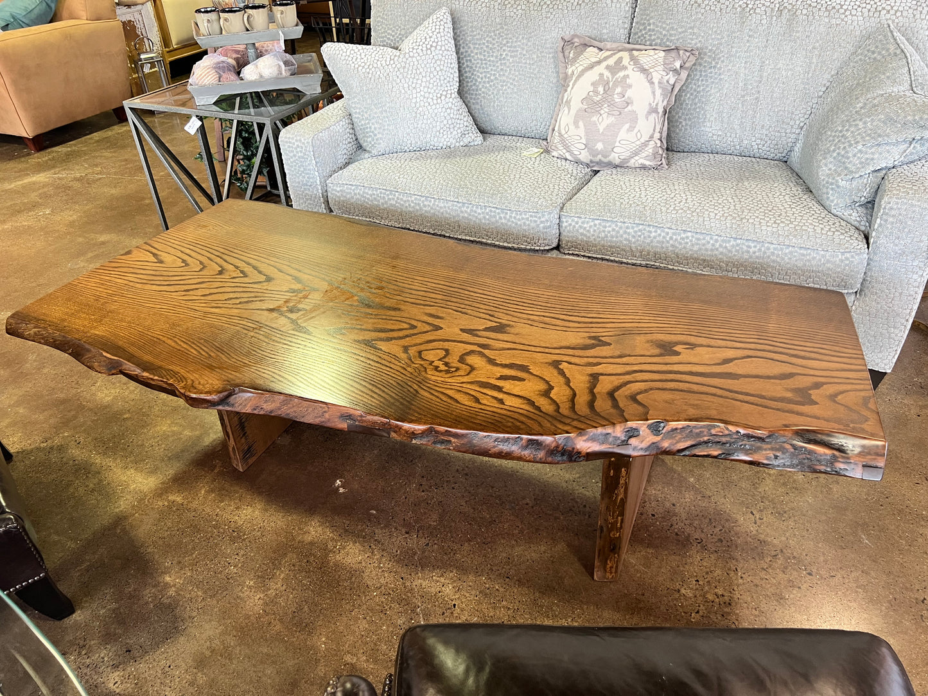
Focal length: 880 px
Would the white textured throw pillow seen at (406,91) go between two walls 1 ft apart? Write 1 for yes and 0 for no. 0
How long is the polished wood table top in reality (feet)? Roughly 5 ft
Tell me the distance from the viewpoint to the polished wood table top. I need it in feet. Roughly 5 ft
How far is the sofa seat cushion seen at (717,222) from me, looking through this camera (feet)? Roughly 7 ft
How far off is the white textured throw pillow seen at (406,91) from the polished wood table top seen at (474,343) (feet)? Roughly 3 ft
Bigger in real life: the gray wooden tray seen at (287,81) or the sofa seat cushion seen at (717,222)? The sofa seat cushion
